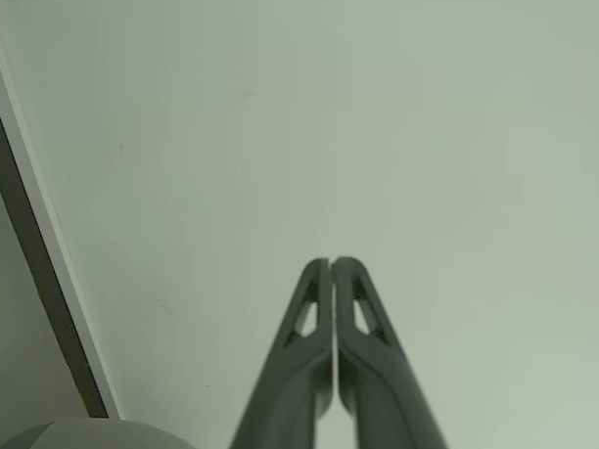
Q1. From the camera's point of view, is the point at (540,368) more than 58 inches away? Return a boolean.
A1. false

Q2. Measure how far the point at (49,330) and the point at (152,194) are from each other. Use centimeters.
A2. I'd say 35 centimeters.

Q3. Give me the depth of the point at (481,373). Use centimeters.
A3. I'd estimate 86 centimeters.

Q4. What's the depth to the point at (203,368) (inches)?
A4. The camera is 36 inches from the point at (203,368).

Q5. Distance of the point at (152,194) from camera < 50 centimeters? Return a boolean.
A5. false

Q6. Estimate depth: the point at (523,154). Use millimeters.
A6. Approximately 642 millimeters.

